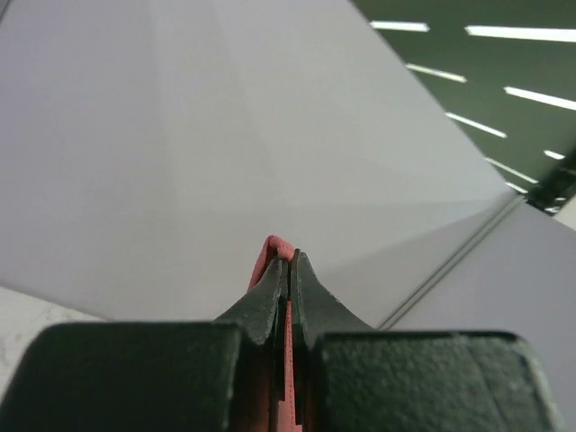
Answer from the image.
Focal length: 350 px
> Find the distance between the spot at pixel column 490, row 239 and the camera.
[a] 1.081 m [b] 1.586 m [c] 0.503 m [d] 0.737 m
[a] 1.081 m
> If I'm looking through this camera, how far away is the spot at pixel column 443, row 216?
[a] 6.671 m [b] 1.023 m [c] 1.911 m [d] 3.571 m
[b] 1.023 m
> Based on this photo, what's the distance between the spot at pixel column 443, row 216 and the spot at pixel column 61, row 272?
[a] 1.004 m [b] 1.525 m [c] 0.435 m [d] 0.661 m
[a] 1.004 m
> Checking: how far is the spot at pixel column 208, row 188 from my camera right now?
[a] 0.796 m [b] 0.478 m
[a] 0.796 m
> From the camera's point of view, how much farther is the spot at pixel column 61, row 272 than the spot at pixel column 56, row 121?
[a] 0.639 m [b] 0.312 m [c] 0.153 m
[c] 0.153 m
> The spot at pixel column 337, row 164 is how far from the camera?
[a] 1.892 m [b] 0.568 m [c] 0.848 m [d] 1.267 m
[c] 0.848 m
